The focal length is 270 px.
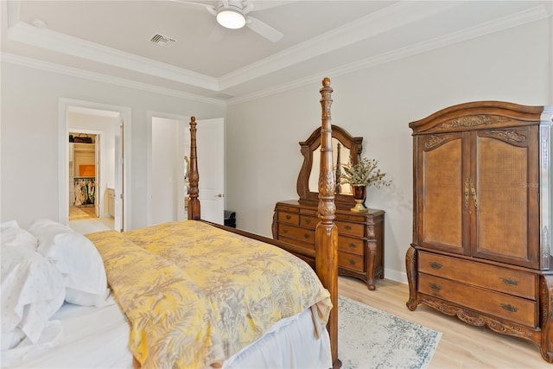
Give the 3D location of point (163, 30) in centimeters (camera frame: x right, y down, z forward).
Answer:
(-122, -166, 296)

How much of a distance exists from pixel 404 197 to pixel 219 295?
2.62m

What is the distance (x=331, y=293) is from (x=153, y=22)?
3.03m

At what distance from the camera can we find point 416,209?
2.55 m

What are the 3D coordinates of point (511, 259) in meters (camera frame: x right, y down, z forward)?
(1.75, 0.56, 2.04)

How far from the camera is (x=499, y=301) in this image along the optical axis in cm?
210

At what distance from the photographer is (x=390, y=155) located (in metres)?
3.23

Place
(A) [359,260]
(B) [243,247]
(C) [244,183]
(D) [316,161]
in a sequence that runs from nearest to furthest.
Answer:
(B) [243,247], (A) [359,260], (D) [316,161], (C) [244,183]

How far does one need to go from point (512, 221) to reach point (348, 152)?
1.85 m

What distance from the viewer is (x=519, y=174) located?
201 centimetres

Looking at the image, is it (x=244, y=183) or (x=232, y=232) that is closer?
(x=232, y=232)

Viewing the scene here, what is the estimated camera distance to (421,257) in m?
2.52

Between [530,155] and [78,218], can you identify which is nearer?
[530,155]

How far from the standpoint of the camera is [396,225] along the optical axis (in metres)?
3.23

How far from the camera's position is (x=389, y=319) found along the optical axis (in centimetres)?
240

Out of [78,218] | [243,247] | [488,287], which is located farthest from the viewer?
[78,218]

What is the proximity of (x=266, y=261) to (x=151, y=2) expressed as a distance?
2.51m

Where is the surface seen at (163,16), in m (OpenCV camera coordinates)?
(-1.11, -1.65, 2.70)

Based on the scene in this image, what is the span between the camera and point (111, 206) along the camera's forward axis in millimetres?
7051

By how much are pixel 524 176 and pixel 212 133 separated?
4014 mm

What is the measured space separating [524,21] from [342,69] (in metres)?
1.77

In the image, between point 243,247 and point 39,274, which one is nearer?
point 39,274

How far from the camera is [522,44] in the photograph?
7.98ft
